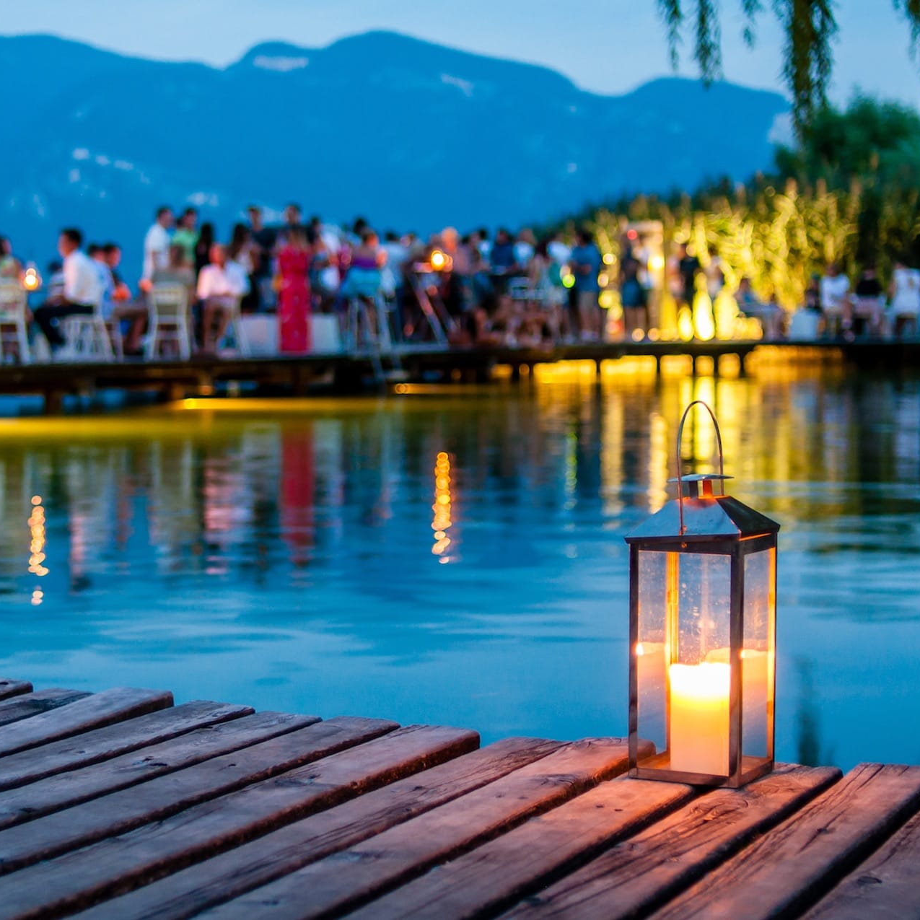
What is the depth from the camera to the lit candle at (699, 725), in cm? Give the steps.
Edge pixels: (701, 662), (700, 773)
Real size across the line of sight ≈ 17.0 cm
Size in the image = √((701 - 700)² + (773 - 662)²) = 111 px
Focal length ≈ 1890 px
Depth = focal length · real size / size in the image = 1890 · 17.0 / 111 = 289.5 cm
